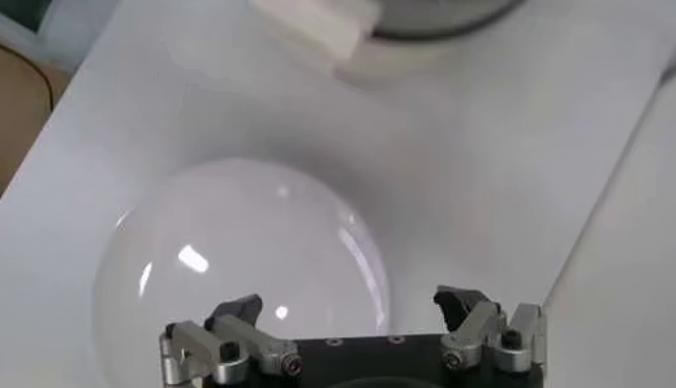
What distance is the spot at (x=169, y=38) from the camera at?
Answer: 45.3 cm
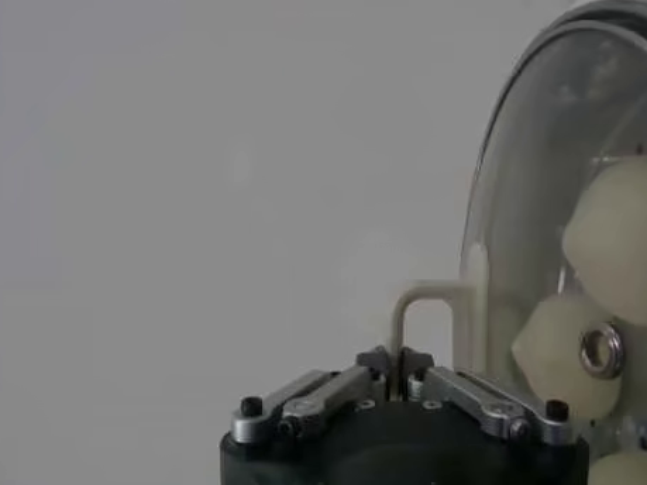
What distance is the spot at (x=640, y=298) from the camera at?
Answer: 16.3 cm
